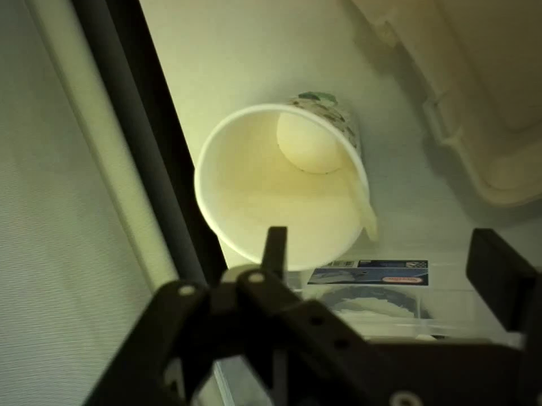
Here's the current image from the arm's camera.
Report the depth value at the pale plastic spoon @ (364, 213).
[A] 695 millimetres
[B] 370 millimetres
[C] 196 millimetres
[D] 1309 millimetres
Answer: C
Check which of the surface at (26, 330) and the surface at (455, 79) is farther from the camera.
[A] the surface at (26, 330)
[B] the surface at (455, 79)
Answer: A
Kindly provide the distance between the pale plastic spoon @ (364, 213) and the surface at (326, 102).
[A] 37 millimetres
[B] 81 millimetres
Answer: B
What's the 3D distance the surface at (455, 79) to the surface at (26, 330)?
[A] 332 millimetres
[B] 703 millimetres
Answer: A
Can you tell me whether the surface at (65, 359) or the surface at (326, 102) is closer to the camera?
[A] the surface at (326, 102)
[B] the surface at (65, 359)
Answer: A
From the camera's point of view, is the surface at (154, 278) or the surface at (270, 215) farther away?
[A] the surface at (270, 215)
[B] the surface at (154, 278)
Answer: B
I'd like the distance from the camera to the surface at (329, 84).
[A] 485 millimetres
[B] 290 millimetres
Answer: B
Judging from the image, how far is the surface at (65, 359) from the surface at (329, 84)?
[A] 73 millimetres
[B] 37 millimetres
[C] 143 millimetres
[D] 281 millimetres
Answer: D
